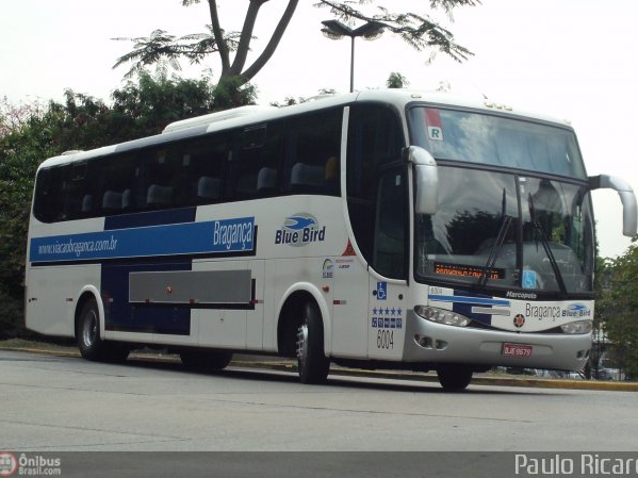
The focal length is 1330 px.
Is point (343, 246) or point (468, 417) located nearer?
point (468, 417)

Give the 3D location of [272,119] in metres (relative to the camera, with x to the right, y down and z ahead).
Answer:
(-0.66, -1.69, 18.91)

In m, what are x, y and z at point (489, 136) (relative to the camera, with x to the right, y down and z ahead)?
(2.11, -1.27, 16.50)

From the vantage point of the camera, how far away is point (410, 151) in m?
15.4

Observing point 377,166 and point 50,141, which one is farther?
point 50,141

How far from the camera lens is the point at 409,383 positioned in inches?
820

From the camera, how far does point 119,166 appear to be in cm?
2296

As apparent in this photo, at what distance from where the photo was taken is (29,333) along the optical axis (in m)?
38.1

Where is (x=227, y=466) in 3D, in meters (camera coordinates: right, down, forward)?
(-0.58, 1.43, 8.38)

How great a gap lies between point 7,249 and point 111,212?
16.8 metres

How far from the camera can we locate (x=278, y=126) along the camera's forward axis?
1868cm

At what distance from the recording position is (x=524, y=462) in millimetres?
8509

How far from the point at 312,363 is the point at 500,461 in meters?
8.76

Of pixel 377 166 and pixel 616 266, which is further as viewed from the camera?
pixel 616 266

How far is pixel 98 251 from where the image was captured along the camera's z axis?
2325 centimetres

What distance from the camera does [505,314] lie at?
15950 millimetres

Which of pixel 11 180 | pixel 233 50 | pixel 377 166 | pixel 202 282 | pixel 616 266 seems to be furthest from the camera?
pixel 616 266

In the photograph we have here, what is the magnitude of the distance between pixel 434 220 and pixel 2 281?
27470 millimetres

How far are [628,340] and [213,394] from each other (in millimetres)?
50666

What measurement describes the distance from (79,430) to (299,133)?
833cm

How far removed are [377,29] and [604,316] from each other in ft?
120

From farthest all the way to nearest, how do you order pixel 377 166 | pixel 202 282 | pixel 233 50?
pixel 233 50, pixel 202 282, pixel 377 166

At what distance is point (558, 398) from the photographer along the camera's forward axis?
15.8m
